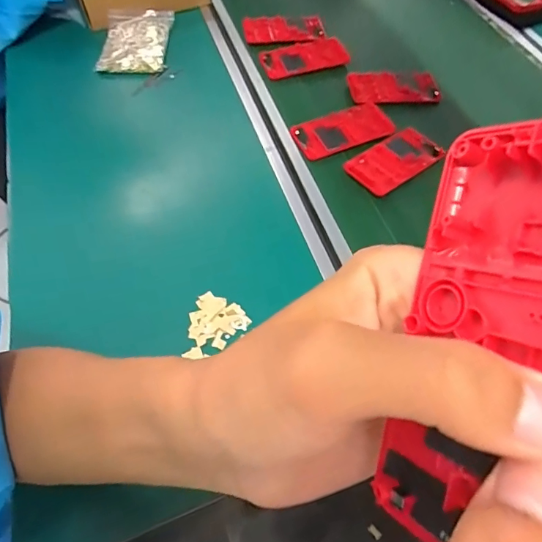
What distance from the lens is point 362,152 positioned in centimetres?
54.6

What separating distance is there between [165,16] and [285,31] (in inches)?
7.52

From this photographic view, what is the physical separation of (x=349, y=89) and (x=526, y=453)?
58.8cm

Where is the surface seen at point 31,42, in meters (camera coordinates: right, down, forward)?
(-0.369, -0.352, 0.690)

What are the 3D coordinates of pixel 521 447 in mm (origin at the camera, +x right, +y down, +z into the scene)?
(55, 39, 99)

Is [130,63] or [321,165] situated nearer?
[321,165]

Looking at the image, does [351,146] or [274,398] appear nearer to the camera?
[274,398]

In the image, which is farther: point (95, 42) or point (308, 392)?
point (95, 42)

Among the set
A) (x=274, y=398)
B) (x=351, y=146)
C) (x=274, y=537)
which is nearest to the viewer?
(x=274, y=398)

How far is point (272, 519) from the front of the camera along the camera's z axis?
1.055 ft

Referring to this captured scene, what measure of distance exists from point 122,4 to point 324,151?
1.398 feet

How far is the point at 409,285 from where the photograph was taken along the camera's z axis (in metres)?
0.146

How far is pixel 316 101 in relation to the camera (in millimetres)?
653

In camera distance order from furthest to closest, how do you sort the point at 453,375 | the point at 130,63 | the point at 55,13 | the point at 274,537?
the point at 55,13 → the point at 130,63 → the point at 274,537 → the point at 453,375

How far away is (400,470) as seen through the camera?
147mm

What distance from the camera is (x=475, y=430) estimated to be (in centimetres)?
10.0

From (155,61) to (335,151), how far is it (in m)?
0.296

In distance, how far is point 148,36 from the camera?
2.157ft

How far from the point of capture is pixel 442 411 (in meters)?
0.102

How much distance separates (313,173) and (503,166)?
1.439 ft

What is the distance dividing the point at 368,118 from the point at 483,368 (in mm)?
546

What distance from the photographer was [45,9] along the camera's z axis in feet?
2.272

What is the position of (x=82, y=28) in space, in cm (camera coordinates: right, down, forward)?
(-29.4, -37.9, 69.8)
